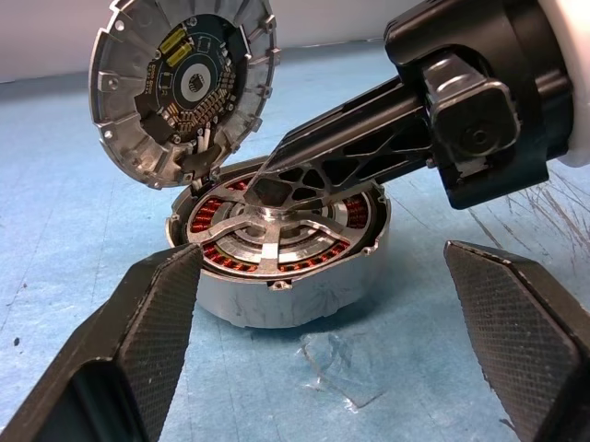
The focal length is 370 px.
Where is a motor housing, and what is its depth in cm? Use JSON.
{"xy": [295, 286], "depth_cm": 13.6}
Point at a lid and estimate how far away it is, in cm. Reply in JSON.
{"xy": [180, 87], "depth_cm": 14.6}
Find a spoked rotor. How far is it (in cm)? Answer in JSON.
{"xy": [277, 226], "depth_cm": 15.5}
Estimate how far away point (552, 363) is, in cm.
6.2
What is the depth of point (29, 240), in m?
0.224
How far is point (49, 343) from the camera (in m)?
0.161
